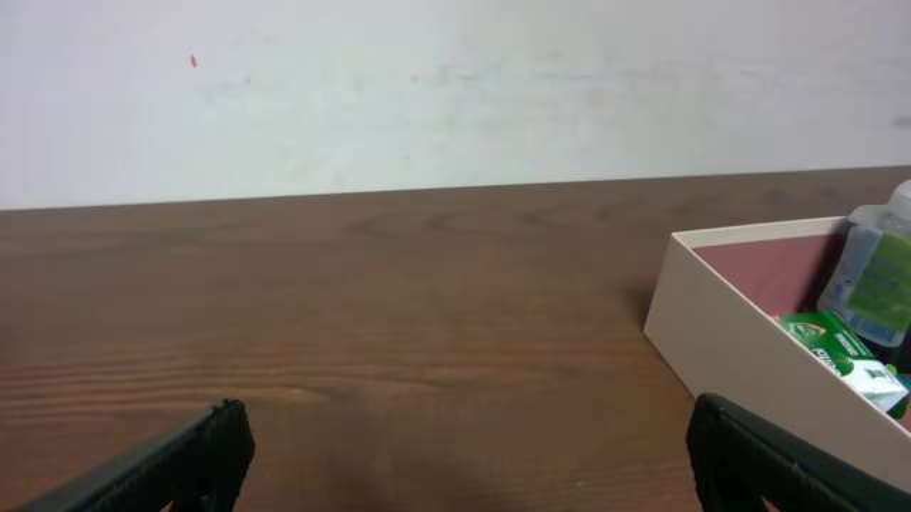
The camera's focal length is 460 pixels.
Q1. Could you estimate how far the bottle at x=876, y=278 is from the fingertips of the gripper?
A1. 36.6 cm.

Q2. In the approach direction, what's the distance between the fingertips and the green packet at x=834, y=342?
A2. 18.2 cm.

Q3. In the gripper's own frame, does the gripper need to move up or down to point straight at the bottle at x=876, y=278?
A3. Down.

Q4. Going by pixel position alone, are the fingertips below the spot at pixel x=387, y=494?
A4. No.

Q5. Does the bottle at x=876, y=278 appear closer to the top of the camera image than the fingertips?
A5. Yes.

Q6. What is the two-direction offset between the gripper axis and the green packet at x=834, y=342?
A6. Right by 25.4 cm, down by 11.6 cm.

